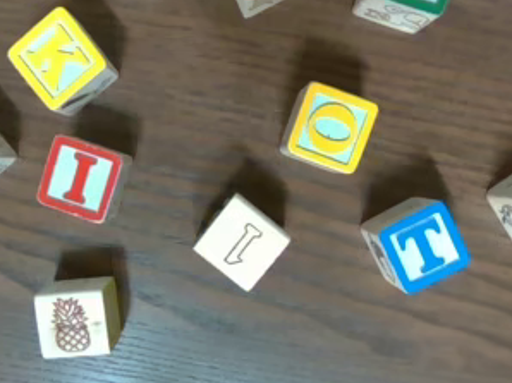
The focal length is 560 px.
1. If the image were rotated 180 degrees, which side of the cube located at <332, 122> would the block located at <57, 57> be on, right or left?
right
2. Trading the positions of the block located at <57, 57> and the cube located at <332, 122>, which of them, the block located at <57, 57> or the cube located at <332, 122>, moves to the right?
the block
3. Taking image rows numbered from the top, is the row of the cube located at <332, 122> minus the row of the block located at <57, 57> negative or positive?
positive
